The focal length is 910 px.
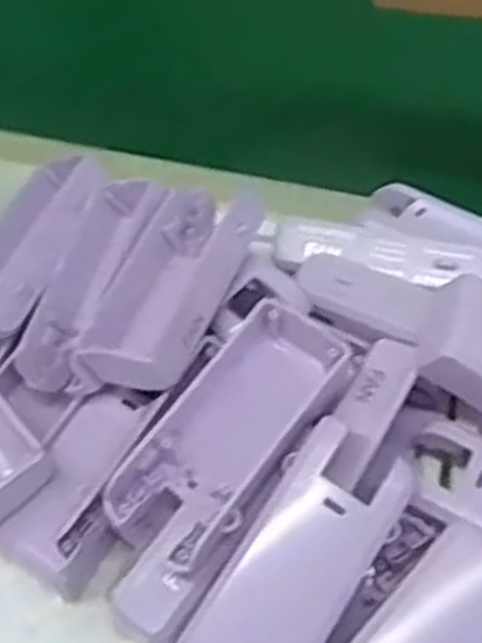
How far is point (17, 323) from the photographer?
42.9 centimetres

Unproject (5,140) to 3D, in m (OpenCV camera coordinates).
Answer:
(-0.152, -0.117, 0.570)

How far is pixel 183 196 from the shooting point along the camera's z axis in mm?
441

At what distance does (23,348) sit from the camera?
432mm

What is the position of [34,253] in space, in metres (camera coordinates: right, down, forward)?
(-0.102, -0.035, 0.446)

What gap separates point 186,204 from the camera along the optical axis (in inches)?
17.38

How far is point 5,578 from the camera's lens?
0.414 m

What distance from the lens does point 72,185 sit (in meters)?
0.460

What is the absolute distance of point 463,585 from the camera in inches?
13.69

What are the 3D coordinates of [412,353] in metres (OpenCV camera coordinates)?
(0.073, 0.012, 0.396)

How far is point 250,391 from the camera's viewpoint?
0.401m

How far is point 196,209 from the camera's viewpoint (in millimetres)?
444
